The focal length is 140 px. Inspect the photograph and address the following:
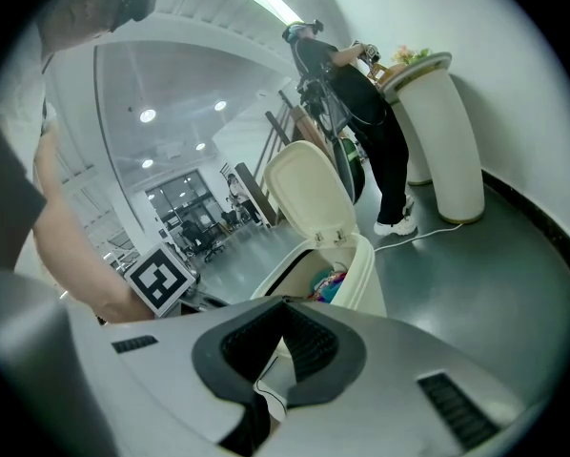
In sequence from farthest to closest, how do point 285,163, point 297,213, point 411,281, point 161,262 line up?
point 411,281, point 297,213, point 285,163, point 161,262

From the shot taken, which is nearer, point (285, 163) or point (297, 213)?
point (285, 163)

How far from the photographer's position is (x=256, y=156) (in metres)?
2.895

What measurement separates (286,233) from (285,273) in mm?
1690

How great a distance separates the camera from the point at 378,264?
0.681 meters

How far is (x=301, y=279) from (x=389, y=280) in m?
0.467

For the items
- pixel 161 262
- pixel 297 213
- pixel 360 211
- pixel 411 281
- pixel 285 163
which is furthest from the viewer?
pixel 360 211

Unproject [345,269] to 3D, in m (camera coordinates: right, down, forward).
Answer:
(0.172, 0.117, 0.384)

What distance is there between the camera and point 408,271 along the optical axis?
0.540m

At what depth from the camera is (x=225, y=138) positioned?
249.1cm

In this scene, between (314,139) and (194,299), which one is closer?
(194,299)

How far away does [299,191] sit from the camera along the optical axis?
0.334 m

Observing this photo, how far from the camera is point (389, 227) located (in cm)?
80.6

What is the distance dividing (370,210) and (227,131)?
305.7 centimetres

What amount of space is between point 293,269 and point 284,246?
129.3cm

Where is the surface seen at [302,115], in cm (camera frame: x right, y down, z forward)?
(21.5, -133.8, 144.4)

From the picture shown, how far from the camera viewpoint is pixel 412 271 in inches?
20.73

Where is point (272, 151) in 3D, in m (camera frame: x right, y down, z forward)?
(-0.311, -1.897, 3.262)

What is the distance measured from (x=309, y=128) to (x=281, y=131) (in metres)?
2.850

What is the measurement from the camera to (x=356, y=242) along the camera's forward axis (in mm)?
294

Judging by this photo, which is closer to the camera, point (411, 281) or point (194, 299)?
point (194, 299)

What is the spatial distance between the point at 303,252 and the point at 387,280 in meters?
0.489

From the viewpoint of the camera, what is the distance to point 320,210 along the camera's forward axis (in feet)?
1.088
